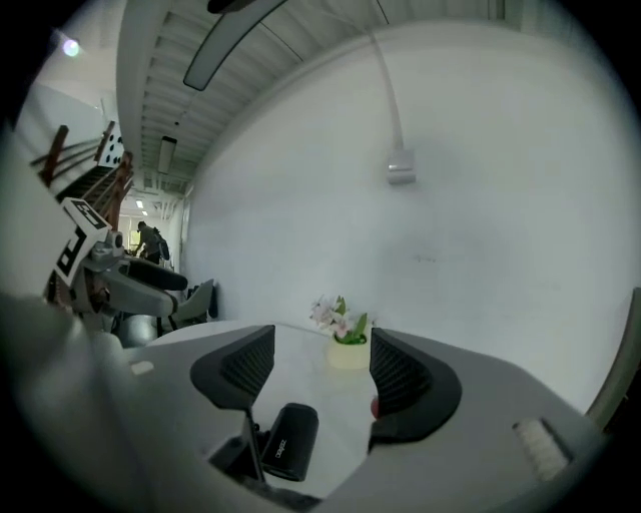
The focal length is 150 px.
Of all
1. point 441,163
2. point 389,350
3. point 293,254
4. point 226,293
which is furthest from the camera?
point 226,293

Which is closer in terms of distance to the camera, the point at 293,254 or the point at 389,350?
the point at 389,350

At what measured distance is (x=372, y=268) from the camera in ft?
1.472

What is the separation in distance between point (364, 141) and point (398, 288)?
0.501 meters

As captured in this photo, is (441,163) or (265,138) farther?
(265,138)

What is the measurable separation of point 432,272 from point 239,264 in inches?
39.39

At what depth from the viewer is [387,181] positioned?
41.8cm

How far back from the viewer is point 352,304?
1.585ft

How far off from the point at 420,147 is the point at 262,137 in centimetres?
92.7

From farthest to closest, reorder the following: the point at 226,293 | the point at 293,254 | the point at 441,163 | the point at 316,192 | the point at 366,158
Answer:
1. the point at 226,293
2. the point at 293,254
3. the point at 316,192
4. the point at 366,158
5. the point at 441,163

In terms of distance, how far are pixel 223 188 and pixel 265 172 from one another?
65.9cm

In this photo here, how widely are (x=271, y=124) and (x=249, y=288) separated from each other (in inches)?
40.78

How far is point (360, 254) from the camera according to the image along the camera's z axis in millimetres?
472

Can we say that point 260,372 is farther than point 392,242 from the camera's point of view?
No

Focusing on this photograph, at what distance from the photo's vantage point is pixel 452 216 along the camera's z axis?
1.054 feet

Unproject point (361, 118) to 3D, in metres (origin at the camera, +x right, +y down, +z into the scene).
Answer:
(0.149, -0.505, 0.451)

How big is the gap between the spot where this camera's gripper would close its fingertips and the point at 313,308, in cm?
36.0

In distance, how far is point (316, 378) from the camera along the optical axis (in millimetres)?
323

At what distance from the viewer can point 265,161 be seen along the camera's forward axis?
2.523 feet

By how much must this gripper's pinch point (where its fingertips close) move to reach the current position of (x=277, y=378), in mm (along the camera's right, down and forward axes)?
(-105, 270, 203)

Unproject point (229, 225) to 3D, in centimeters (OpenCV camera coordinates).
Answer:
(-68.0, -19.3, 100.8)

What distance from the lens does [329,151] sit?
533mm

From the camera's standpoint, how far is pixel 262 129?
0.819 metres

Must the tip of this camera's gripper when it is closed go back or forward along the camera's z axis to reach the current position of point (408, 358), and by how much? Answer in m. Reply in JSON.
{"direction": "back", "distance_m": 0.054}

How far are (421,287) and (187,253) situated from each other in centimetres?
307.6

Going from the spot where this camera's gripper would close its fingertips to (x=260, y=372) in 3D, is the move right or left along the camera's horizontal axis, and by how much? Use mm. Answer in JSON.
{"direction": "left", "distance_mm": 27}

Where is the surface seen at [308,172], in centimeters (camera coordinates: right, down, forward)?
(-5.4, -33.2, 58.9)
